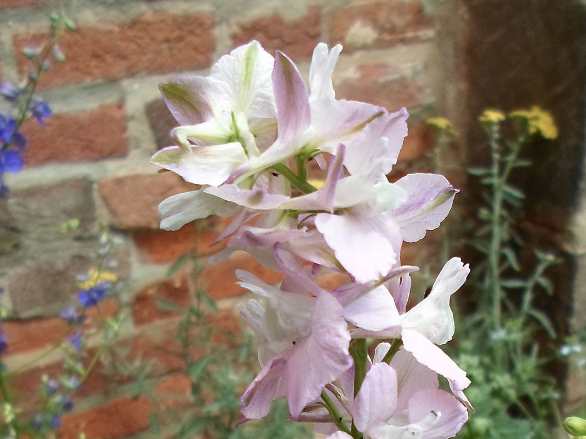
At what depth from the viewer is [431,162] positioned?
3.28ft

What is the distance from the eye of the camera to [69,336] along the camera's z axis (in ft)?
2.52

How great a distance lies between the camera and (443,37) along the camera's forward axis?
0.97 m

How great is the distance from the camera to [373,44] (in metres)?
0.90

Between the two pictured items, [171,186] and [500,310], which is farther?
[500,310]

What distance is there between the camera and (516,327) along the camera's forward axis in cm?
86

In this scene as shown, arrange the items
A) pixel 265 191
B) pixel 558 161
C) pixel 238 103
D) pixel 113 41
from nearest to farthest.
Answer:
pixel 265 191 → pixel 238 103 → pixel 113 41 → pixel 558 161

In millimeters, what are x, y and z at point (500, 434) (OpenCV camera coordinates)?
(233, 241, 699)

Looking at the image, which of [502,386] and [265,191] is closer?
[265,191]

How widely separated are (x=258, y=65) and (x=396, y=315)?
0.45ft

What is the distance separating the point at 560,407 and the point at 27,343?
2.57 feet

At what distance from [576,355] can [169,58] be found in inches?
29.2

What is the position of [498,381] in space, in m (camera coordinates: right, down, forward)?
(0.26, 0.21, 0.79)

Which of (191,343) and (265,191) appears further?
(191,343)

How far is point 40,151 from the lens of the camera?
28.9 inches

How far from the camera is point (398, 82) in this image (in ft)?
3.04

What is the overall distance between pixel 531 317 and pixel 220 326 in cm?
51

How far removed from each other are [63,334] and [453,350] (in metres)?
0.61

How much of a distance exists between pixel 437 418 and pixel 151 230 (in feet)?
1.99

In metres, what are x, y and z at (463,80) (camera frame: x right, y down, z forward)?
(0.27, -0.22, 1.00)

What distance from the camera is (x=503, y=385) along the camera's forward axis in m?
0.79

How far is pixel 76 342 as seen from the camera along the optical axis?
2.34 feet

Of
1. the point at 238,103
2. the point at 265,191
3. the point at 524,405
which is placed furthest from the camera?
the point at 524,405
